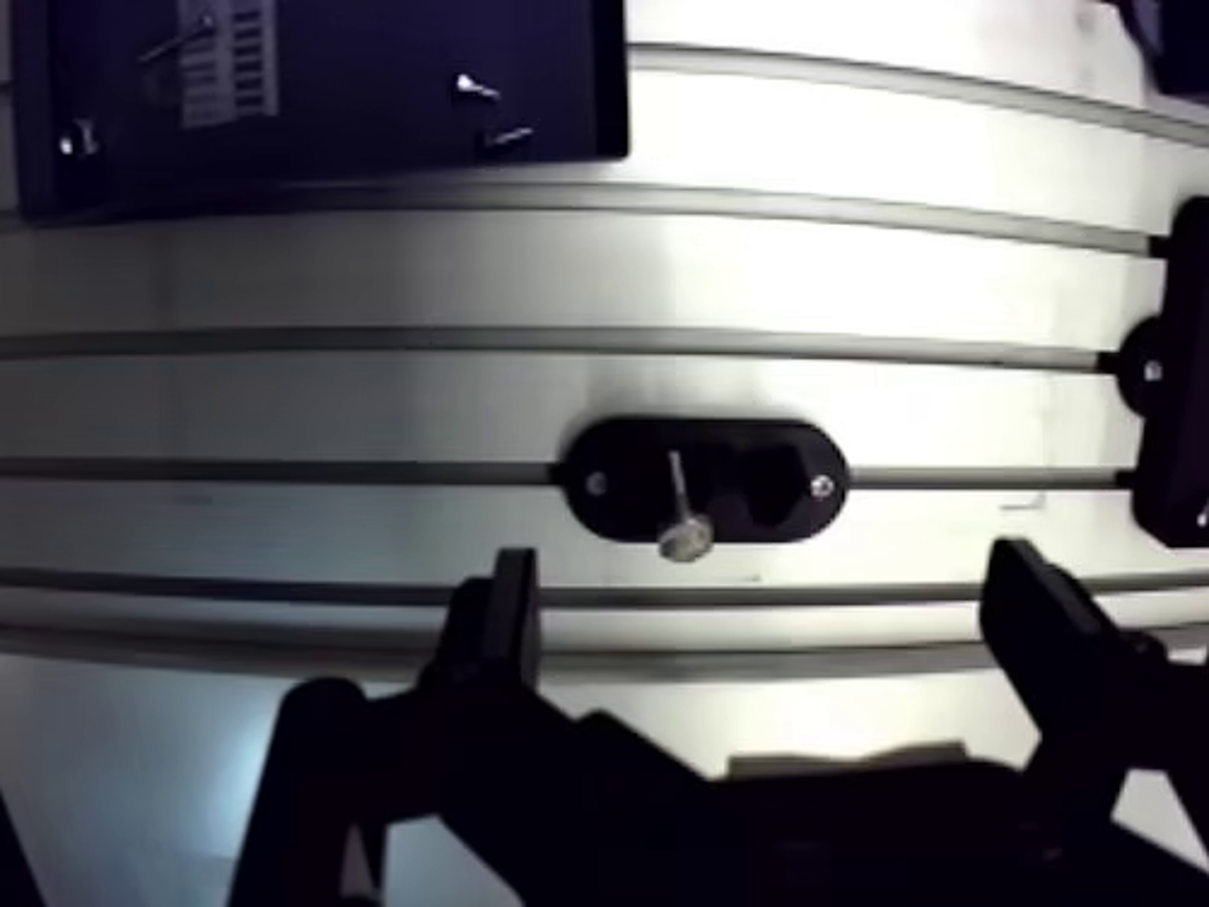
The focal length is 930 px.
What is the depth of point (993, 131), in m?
0.304
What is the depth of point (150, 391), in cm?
31.8
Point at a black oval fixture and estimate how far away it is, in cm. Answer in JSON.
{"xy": [708, 481], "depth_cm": 32.2}
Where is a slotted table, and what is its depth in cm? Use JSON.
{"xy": [310, 268], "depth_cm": 30.8}
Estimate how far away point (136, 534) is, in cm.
33.5
